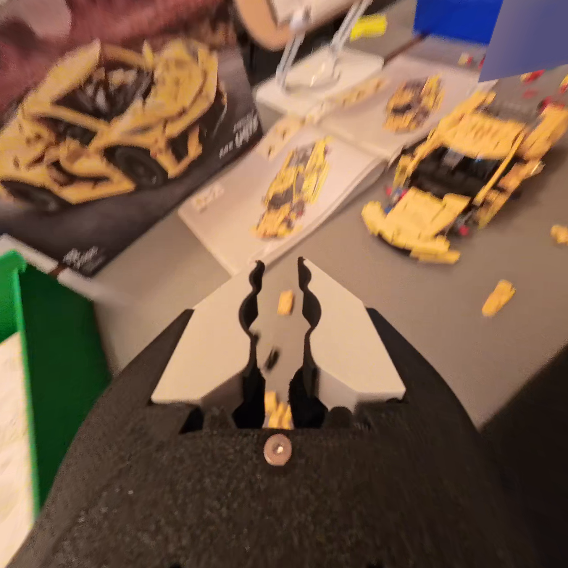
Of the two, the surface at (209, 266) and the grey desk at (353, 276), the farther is the surface at (209, 266).
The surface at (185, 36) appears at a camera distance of 28.5 centimetres.
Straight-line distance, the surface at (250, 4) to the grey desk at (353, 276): 35.9 centimetres.
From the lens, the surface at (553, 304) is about 23.0 centimetres away.
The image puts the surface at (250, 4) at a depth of 29.4 centimetres.
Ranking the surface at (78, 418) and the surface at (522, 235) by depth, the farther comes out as the surface at (522, 235).
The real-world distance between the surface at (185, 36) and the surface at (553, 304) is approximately 49.6 centimetres.
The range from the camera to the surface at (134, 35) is 25.5 centimetres.
